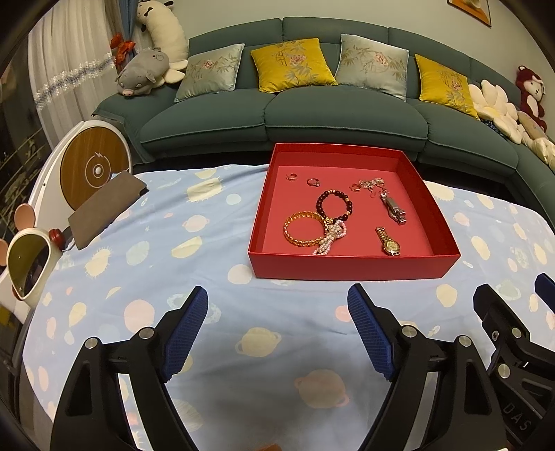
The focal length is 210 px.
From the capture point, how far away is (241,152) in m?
1.054

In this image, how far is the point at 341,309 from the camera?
8.20 inches

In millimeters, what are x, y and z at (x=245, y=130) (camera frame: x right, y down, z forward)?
(-138, -428, 823)

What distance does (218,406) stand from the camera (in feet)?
0.480

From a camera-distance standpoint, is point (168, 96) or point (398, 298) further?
point (168, 96)

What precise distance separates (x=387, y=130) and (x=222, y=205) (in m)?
0.734

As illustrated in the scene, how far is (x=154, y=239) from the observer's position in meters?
0.294

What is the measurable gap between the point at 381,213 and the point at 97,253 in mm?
481

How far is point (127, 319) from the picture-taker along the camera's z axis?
20.6cm

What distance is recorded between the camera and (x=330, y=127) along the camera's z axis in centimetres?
74.6

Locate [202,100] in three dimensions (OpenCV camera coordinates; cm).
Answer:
(-39.7, -69.4, 91.9)

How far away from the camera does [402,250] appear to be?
0.813 ft

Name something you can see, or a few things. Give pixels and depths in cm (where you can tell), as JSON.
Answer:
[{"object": "dark bead bracelet", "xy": [334, 205]}, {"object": "gold bangle", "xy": [303, 229]}, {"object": "flat brown pouch", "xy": [103, 211], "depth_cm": 34.2}, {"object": "shallow red box", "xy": [350, 267], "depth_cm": 20.6}, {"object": "pale blue cloth", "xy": [156, 250], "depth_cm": 27.9}, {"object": "gold watch", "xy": [389, 241], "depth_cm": 25.0}]

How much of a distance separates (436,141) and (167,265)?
101.3cm

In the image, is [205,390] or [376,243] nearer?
[205,390]

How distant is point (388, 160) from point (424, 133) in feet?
1.945

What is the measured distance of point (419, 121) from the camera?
67.3 centimetres

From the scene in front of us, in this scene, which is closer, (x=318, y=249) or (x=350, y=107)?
(x=318, y=249)
